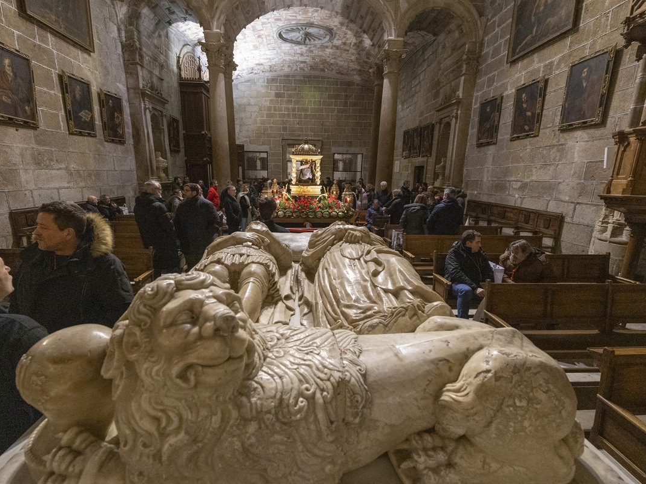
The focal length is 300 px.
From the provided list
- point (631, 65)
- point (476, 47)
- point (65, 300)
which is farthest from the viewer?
point (476, 47)

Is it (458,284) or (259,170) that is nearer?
(458,284)

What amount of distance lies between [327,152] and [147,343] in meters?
15.3

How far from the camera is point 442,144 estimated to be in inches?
381

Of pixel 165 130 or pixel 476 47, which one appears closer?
pixel 476 47

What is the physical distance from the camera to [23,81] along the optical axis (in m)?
4.60

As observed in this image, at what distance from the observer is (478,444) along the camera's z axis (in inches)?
39.2

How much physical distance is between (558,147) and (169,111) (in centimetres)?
1058

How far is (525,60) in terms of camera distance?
632 cm

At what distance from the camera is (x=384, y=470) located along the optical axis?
112 centimetres

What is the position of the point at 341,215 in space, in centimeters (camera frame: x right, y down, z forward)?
(40, -60, 677)

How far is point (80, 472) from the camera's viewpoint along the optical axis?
85 cm

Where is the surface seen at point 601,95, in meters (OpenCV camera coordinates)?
(4.15, -2.18, 4.64)

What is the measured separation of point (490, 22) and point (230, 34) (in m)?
6.89

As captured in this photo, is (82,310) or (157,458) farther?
(82,310)

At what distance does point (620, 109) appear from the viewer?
175 inches

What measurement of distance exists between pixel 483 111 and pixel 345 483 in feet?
28.7

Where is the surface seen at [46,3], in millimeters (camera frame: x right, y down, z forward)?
(-4722, -4072, 5003)

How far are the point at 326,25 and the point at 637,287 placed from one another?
1161cm

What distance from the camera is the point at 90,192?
6.20m

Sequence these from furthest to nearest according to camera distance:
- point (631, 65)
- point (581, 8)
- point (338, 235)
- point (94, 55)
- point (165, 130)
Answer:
point (165, 130)
point (94, 55)
point (581, 8)
point (631, 65)
point (338, 235)

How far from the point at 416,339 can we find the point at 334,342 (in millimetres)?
311

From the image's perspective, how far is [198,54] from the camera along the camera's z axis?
1260 cm
